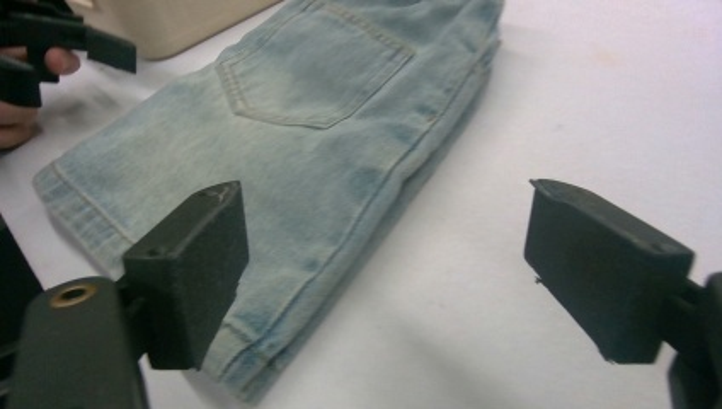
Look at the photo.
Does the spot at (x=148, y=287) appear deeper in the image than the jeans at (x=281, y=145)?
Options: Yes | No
No
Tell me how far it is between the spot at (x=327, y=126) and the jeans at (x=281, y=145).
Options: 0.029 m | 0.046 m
0.029 m
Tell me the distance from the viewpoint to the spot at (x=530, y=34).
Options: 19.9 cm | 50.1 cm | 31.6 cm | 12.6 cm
31.6 cm
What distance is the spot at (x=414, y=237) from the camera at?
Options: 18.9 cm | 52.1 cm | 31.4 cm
18.9 cm
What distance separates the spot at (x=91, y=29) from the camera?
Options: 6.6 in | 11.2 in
11.2 in
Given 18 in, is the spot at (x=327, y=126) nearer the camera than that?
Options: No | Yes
Yes
